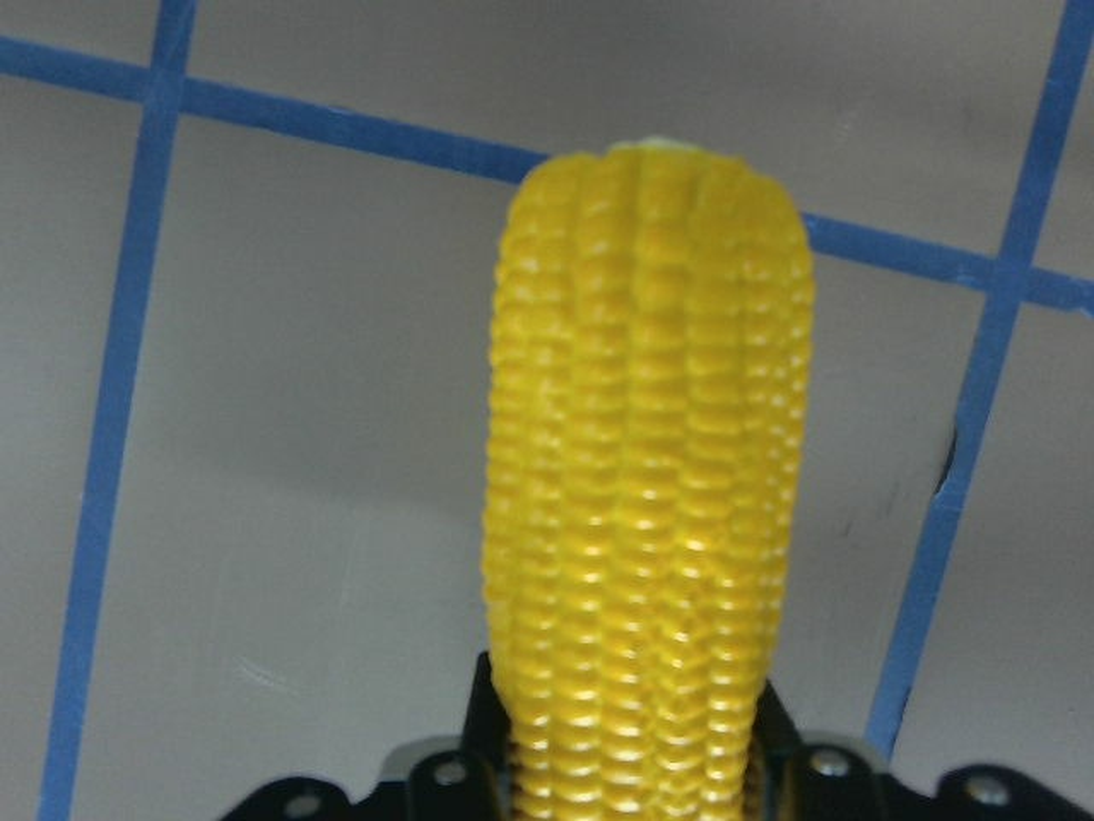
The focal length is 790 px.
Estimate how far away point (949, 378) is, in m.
0.222
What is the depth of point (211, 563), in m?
0.228
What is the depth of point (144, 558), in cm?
22.7
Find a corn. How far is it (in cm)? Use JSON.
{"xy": [655, 272], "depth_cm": 10.9}
